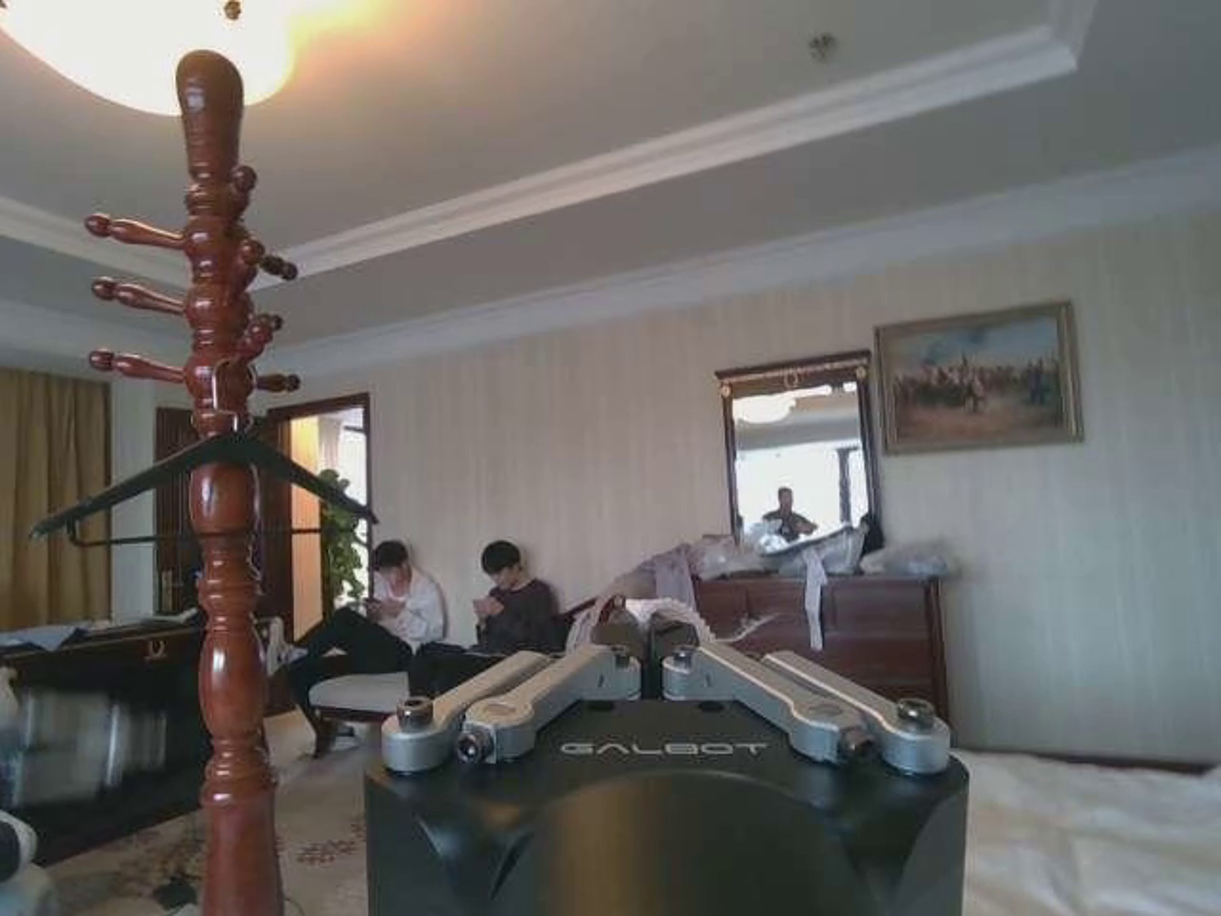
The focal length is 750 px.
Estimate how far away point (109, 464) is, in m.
4.818
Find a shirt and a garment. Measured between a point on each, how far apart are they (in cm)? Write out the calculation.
Shirt: at (416, 624), depth ≈ 439.9 cm
Garment: at (527, 624), depth ≈ 391.2 cm
Gap across the image ≈ 70.8 cm
Depth gap = 439.9 - 391.2 = 48.7 cm
Straight-line distance = sqrt(gap across the image^2 + depth gap^2) = sqrt(70.8^2 + 48.7^2) = 85.9 cm
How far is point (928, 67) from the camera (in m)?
2.525
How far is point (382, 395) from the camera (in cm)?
487.6
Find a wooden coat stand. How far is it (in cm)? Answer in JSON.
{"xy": [231, 334], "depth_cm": 98.8}
